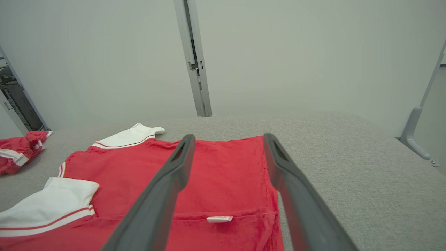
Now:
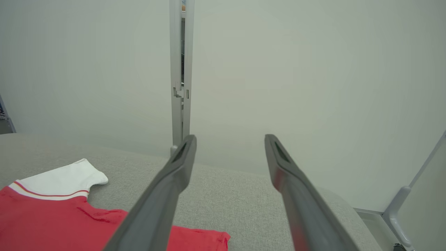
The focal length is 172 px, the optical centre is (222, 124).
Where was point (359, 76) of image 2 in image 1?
[353, 10]
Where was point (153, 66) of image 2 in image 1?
[167, 46]
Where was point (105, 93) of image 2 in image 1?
[130, 83]
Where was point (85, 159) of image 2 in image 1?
[139, 123]
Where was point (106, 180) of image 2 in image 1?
[163, 129]
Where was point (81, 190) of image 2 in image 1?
[149, 136]
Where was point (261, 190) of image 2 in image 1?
[285, 117]
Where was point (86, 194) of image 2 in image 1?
[154, 136]
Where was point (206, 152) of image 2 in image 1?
[228, 115]
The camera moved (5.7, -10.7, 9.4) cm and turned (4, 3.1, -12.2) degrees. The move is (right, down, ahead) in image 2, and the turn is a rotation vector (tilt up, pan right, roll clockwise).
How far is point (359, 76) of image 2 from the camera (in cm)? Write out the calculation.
Match in image 1: (353, 10)
Lens distortion: too large to triangulate
Depth by eye ≈ 56.2 cm
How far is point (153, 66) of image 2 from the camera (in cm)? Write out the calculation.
Match in image 1: (167, 46)
Lens distortion: small
Without the rotation = (167, 46) rotated by (-4, -3.1, 12.2) degrees = (175, 48)
Disparity in x = 175 - 153 = 22 px
Pixels from centre = 175 - 222 = -47 px
Depth = (focal length × move right - pixels from centre × move ahead) / disparity = (172 × 5.7 - (-47) × 9.4) / 22 = (980.4 - (-441.8)) / 22 = 1422.2 / 22 = 64.6 cm
